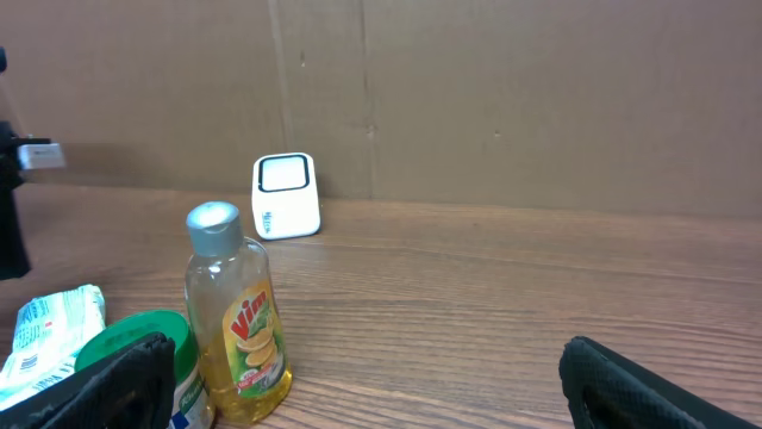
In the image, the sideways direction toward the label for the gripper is left.
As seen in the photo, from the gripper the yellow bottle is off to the left.
